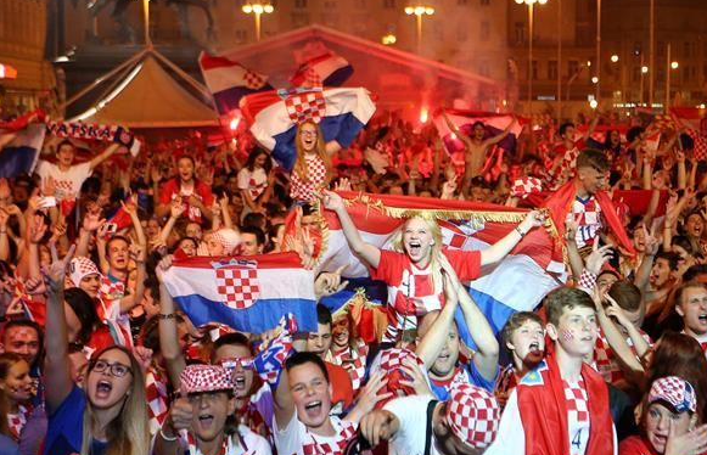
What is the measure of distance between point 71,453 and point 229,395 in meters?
0.81

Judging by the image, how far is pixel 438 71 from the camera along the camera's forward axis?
91.0 ft

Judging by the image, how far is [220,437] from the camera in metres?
4.73

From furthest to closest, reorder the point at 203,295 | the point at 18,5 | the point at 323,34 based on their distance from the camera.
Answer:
the point at 18,5 → the point at 323,34 → the point at 203,295

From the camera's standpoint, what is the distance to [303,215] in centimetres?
800

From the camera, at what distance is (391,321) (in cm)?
616

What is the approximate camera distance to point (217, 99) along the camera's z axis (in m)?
15.6

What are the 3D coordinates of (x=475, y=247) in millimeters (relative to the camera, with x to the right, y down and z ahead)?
(821, 136, 7175)

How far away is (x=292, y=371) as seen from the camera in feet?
15.5

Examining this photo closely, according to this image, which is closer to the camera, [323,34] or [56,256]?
[56,256]

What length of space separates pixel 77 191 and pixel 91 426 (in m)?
8.72

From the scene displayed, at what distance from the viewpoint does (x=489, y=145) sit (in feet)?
52.4

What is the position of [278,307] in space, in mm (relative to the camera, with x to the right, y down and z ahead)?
(-467, 496, 6731)

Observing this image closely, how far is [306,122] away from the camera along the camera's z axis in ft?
33.2

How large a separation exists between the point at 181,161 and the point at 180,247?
12.8ft

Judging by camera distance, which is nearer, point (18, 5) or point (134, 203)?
point (134, 203)

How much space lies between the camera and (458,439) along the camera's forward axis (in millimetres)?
4064

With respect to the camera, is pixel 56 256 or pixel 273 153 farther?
pixel 273 153

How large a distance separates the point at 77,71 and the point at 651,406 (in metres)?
35.6

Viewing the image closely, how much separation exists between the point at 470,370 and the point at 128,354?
6.05 feet

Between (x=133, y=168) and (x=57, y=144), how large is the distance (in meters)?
2.23

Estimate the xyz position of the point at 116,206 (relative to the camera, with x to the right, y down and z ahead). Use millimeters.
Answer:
(-2655, -242, 12254)

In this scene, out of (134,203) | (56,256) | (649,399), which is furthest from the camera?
(134,203)
